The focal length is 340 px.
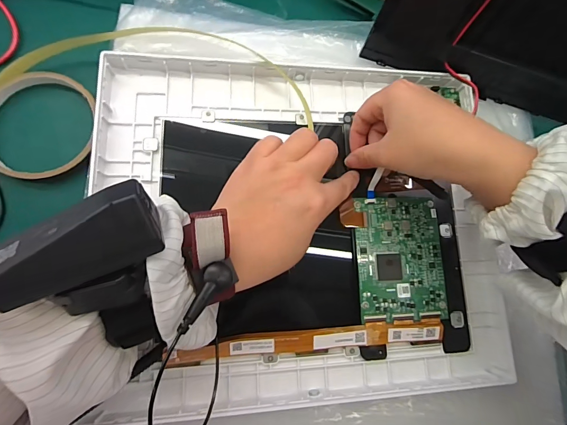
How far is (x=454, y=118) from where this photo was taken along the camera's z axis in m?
0.190

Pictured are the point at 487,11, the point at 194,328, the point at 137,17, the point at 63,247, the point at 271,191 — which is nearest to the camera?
the point at 63,247

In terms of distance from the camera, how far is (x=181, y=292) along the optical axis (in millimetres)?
174

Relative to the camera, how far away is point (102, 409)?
0.228 meters

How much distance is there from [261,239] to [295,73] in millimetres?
153

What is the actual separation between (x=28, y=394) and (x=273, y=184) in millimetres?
151

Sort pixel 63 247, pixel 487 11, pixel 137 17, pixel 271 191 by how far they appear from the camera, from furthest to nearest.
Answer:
pixel 137 17
pixel 487 11
pixel 271 191
pixel 63 247

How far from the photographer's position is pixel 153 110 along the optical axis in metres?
0.263

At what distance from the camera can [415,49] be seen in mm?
273

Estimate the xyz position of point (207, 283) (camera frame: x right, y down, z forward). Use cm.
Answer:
(-4.1, 3.8, 18.6)

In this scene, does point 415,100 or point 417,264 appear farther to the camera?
point 417,264

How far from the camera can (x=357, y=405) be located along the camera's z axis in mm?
251

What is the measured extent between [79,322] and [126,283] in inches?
1.23

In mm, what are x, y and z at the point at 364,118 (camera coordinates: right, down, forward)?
(61, -71, 250)

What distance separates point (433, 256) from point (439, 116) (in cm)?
11.9

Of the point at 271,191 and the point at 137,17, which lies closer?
the point at 271,191

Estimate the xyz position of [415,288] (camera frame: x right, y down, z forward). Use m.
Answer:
(0.102, 0.059, 0.259)

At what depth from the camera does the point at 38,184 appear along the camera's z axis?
0.837ft

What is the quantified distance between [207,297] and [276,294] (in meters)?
0.347

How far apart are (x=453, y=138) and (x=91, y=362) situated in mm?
224

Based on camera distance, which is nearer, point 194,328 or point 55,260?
point 55,260

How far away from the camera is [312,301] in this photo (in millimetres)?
523

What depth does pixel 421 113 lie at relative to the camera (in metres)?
0.199
